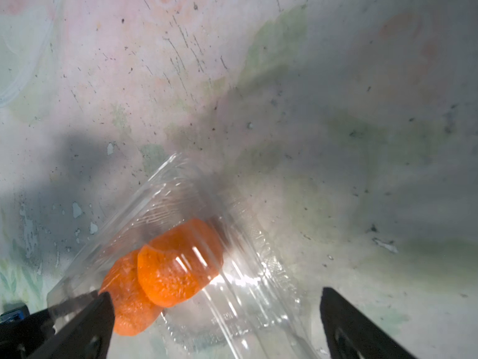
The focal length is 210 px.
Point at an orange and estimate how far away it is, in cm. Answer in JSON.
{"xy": [180, 259], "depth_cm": 13.8}
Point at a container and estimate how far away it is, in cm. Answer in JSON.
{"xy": [240, 319], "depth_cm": 16.1}
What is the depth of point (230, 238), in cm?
15.7
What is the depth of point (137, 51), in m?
0.180
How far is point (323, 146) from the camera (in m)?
0.122
